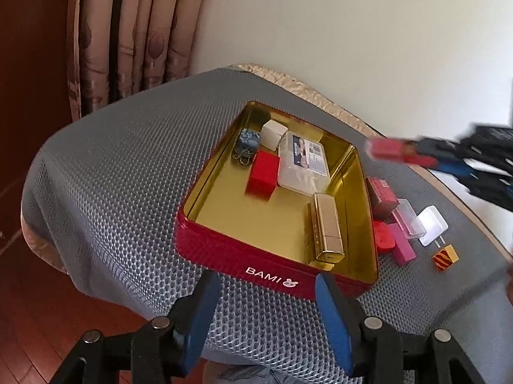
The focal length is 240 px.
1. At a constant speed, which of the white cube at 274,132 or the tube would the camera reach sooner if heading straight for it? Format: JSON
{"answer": "the tube"}
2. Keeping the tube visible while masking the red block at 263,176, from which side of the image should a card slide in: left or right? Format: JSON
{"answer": "left"}
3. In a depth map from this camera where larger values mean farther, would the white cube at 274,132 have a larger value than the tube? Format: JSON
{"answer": "yes"}
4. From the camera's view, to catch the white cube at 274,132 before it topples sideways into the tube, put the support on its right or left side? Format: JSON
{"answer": "right"}
